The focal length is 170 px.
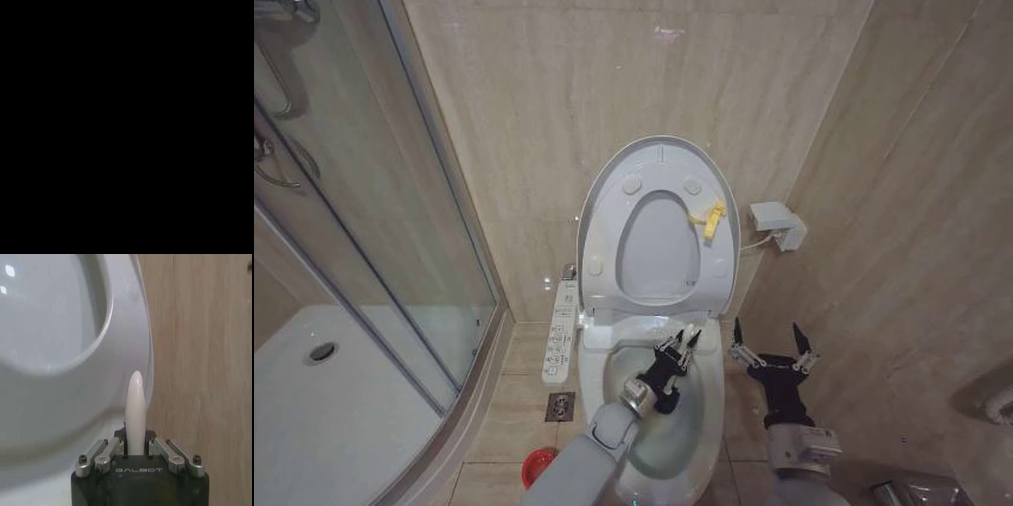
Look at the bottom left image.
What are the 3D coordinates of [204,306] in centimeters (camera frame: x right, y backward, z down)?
(26.2, -56.6, -18.4)

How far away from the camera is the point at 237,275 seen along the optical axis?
0.498 metres

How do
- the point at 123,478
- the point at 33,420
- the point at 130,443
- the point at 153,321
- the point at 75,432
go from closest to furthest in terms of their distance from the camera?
the point at 123,478, the point at 130,443, the point at 33,420, the point at 75,432, the point at 153,321

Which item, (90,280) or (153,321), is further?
(153,321)

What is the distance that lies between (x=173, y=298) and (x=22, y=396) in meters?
0.614

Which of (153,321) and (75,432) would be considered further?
(153,321)

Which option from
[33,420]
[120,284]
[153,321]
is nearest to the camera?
[33,420]

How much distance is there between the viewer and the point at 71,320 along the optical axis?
28.6 centimetres

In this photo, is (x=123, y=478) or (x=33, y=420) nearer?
(x=123, y=478)

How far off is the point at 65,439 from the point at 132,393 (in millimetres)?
114

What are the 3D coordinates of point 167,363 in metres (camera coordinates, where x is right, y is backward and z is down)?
(0.157, -0.655, -0.047)

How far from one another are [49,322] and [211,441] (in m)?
0.503

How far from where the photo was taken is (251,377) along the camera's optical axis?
45.4 centimetres

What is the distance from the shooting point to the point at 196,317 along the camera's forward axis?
58.2 cm

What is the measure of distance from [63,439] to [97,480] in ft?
0.423

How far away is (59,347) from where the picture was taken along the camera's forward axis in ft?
0.861

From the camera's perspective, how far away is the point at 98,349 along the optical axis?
23.5 centimetres

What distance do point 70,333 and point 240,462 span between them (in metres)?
0.496

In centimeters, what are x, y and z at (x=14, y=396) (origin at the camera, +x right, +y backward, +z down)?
(-11.6, -17.7, 1.3)

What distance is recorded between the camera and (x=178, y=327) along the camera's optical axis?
0.634 m

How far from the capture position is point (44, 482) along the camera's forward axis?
8.61 inches

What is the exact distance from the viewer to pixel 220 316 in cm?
52.6

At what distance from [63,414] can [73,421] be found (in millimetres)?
18
